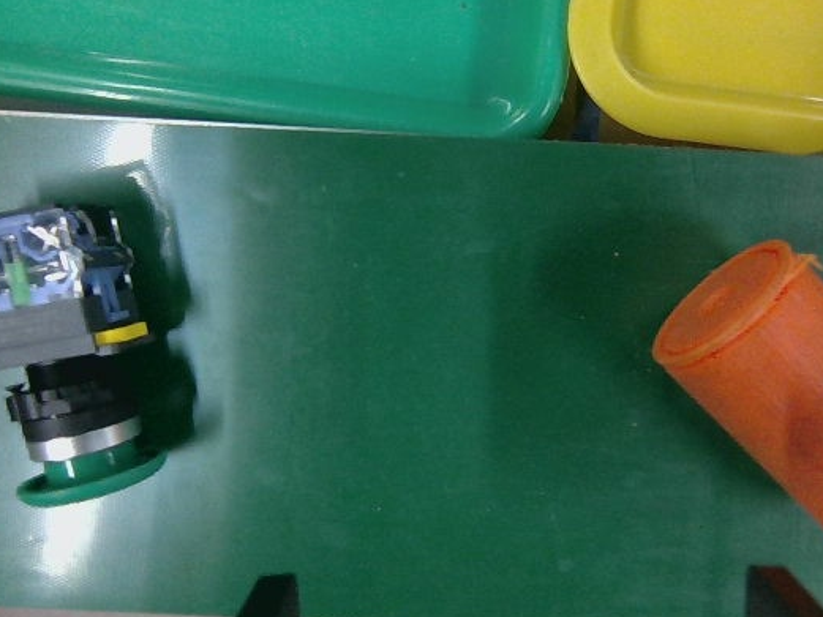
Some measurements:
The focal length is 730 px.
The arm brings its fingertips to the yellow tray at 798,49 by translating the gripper 11.3 centimetres right, 14.6 centimetres up and 13.2 centimetres forward.
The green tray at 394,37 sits 27.0 centimetres from the camera.
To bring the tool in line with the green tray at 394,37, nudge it left.
